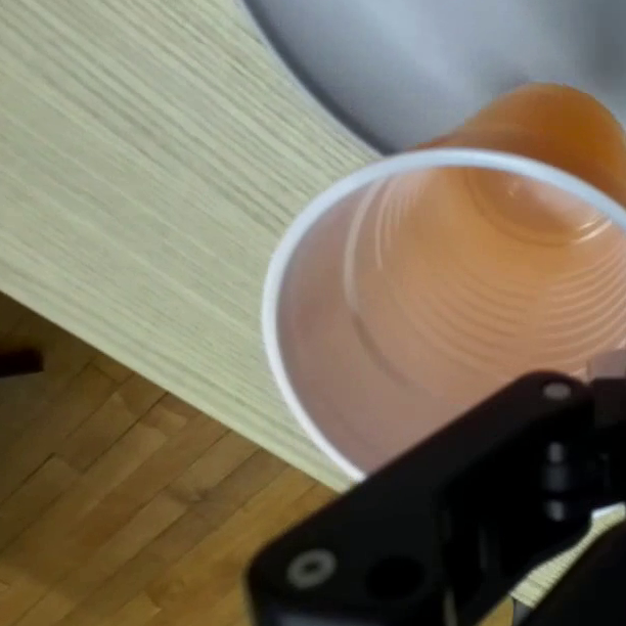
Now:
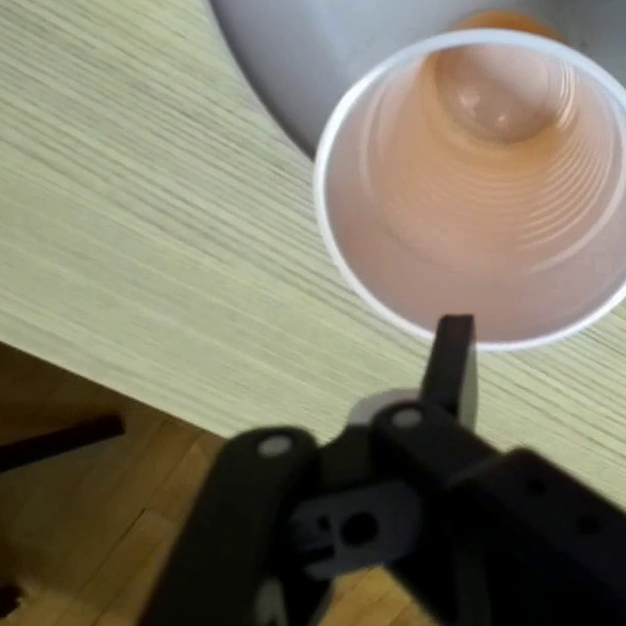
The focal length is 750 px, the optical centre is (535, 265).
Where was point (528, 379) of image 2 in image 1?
hidden
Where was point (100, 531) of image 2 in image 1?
[0, 471]
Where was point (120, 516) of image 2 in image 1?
[24, 457]
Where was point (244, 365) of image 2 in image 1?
[169, 290]
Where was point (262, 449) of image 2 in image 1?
on the gripper
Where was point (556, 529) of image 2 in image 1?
on the gripper
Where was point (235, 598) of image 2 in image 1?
on the gripper
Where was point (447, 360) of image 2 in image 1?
on the gripper
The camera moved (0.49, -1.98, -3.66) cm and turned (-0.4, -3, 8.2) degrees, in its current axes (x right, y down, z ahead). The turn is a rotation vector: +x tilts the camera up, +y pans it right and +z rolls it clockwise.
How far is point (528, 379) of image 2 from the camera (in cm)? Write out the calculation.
Match in image 1: hidden, so can't triangulate
Depth ≈ 37.5 cm
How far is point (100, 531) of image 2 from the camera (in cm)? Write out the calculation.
Match in image 1: (0, 471)
Lens distortion: small
With the camera's turn undone = (0, 471) rotated by (0.4, 3, -8.2) degrees = (91, 527)
Disparity in x = 91 - 100 = -9 px, too small to triangulate
Depth ≈ 148.6 cm
